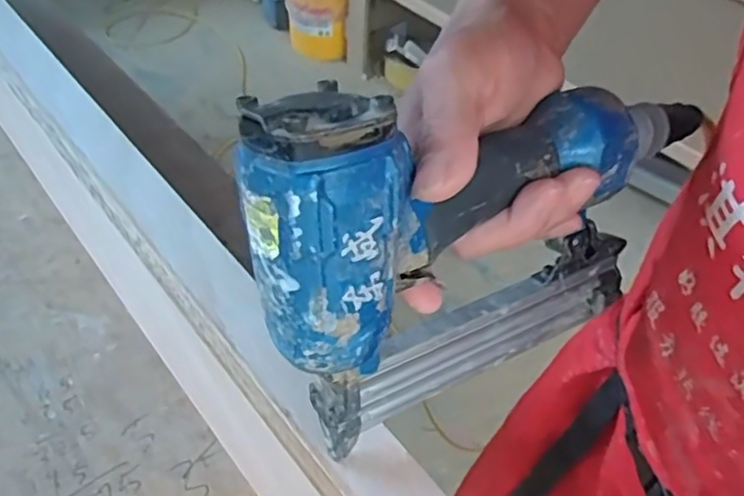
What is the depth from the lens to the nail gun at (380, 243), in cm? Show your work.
Opposite edges: (239, 124), (708, 124)
Physical size across the view ≈ 22.1 cm
Size in pixels = 708 − 239 = 469 px
Focal length ≈ 650 px
Depth = focal length × physical size ÷ size in pixels = 650 × 22.1 ÷ 469 = 30.6 cm
